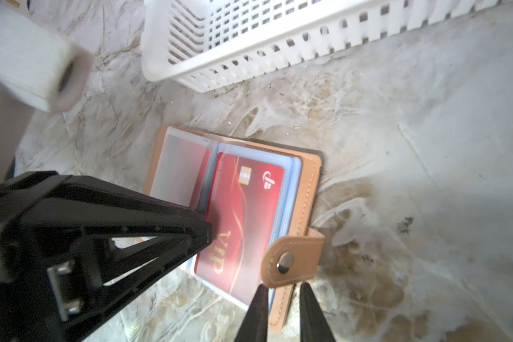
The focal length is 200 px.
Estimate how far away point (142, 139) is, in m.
0.207
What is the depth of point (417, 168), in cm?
10.4
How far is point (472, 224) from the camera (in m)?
0.093
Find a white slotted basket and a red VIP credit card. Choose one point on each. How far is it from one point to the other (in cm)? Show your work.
White slotted basket: at (267, 44), depth ≈ 10.6 cm
Red VIP credit card: at (247, 182), depth ≈ 13.5 cm
Gap across the image ≈ 7.0 cm
Depth gap = 13.5 − 10.6 = 2.9 cm
Straight-line distance = √(gap across the image² + depth gap²) = √(7.0² + 2.9²) = 7.6 cm
